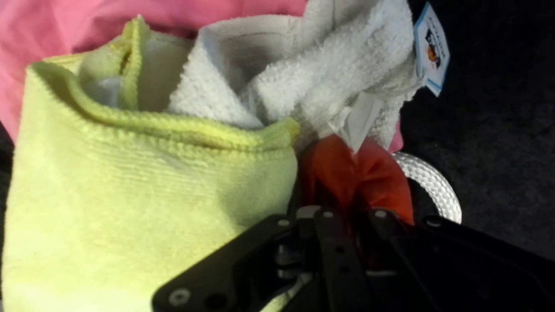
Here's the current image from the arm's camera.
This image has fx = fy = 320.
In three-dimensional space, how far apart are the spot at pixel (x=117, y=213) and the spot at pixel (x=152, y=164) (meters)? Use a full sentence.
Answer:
The spot at pixel (x=152, y=164) lies at a distance from the spot at pixel (x=117, y=213) of about 0.029 m.
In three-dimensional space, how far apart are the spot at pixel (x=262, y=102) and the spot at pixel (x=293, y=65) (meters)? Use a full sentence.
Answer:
The spot at pixel (x=293, y=65) lies at a distance from the spot at pixel (x=262, y=102) of about 0.022 m.
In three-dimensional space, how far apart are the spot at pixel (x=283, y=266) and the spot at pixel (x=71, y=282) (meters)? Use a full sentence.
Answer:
The spot at pixel (x=71, y=282) lies at a distance from the spot at pixel (x=283, y=266) of about 0.105 m.
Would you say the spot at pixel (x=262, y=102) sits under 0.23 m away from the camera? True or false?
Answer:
true
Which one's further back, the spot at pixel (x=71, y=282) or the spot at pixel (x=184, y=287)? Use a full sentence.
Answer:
Between the spot at pixel (x=71, y=282) and the spot at pixel (x=184, y=287), the more distant from the lens is the spot at pixel (x=71, y=282).
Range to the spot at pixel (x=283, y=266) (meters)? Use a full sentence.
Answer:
In this image, the depth of the spot at pixel (x=283, y=266) is roughly 0.120 m.
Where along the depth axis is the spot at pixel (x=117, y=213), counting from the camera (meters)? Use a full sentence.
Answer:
Looking through the camera, the spot at pixel (x=117, y=213) is about 0.137 m away.
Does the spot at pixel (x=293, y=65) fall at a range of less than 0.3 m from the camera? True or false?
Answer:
true
